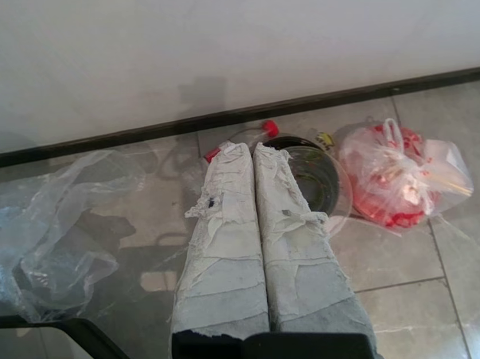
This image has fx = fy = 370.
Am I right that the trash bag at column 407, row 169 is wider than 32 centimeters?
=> no
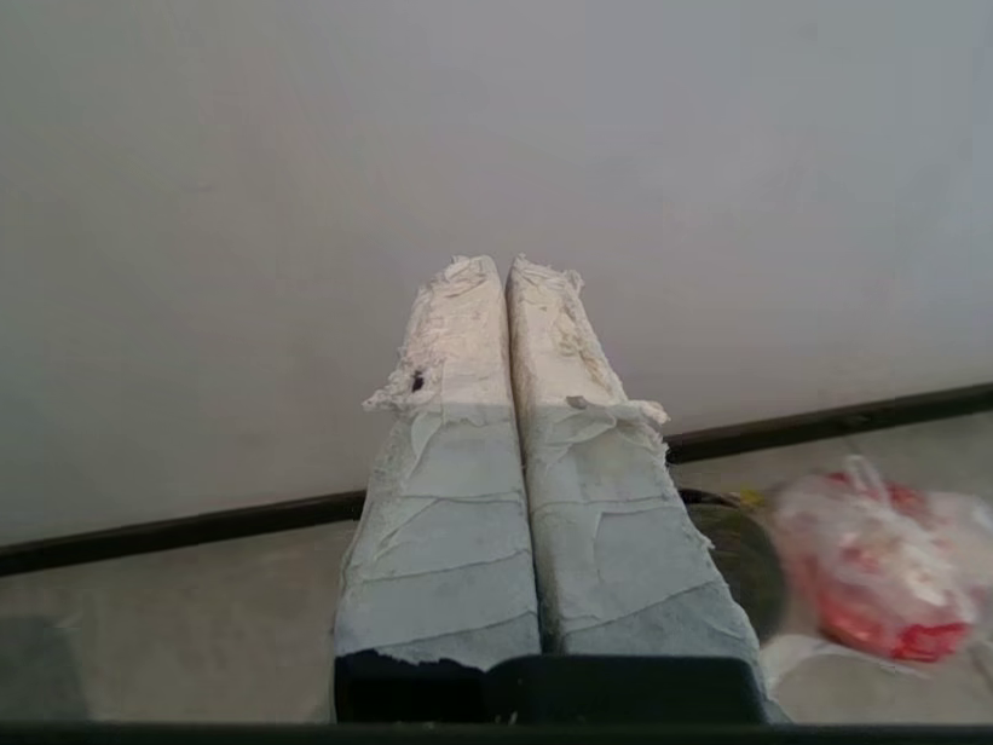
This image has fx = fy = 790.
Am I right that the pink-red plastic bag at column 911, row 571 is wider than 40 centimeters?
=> no
